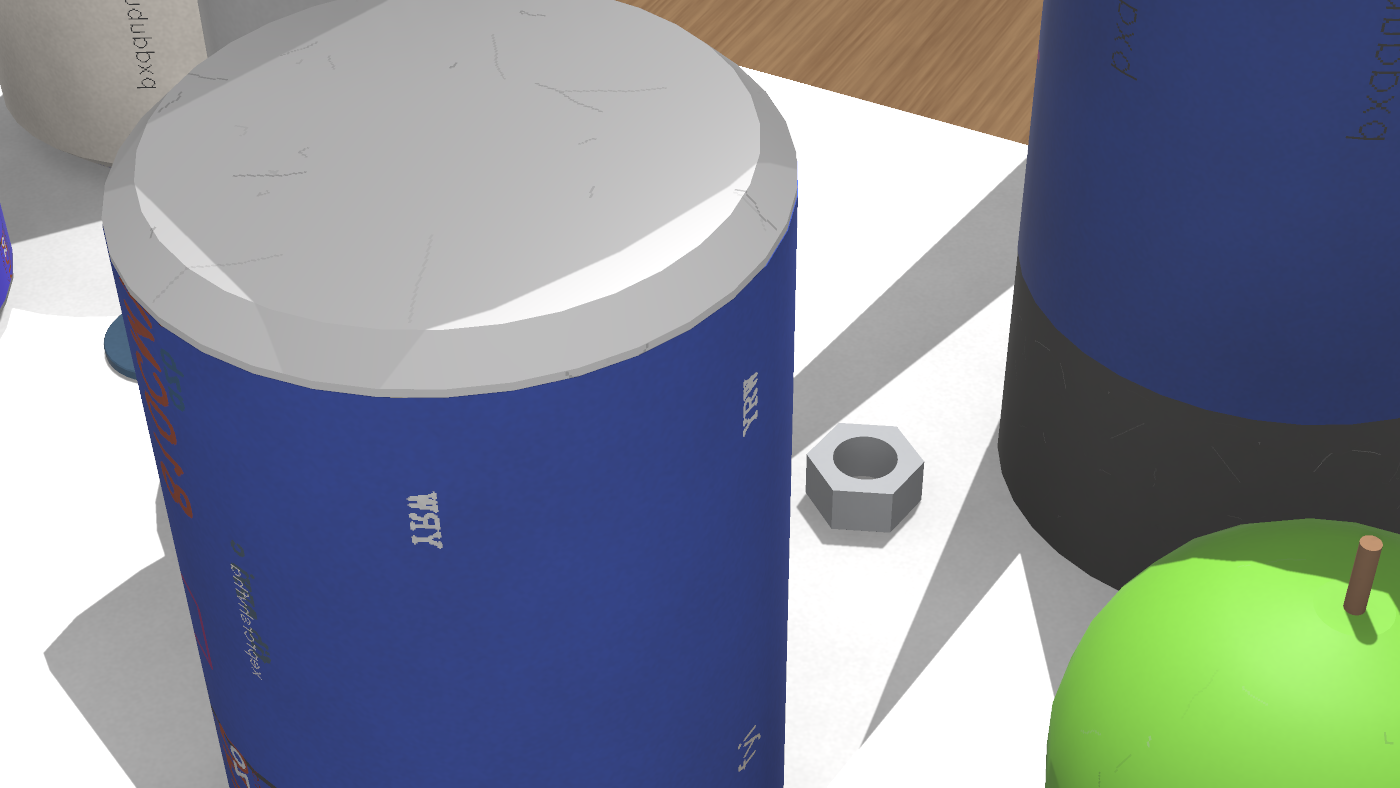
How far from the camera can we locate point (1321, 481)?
310 mm

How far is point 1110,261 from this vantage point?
0.991ft

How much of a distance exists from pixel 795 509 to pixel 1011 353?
4.2 cm

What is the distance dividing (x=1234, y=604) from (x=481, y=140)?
0.331ft

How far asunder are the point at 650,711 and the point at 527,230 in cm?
5.9

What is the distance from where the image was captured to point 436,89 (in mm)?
240

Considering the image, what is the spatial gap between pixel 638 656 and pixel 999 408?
5.63 inches

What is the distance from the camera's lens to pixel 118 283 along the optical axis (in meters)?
0.225

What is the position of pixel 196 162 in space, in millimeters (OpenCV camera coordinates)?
(-53, -24, 230)

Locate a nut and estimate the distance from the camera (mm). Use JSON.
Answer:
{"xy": [864, 459], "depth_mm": 352}

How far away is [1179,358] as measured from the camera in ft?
0.992

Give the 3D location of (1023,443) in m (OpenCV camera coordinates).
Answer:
(0.050, 0.008, 0.341)

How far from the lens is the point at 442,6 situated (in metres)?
0.254

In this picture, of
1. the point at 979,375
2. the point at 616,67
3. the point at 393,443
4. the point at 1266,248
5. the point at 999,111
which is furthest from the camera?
the point at 999,111

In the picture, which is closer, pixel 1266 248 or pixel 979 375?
pixel 1266 248

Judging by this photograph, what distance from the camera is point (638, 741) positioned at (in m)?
0.247

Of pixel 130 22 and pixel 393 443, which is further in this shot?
pixel 130 22

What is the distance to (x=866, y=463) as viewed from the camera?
0.353 meters
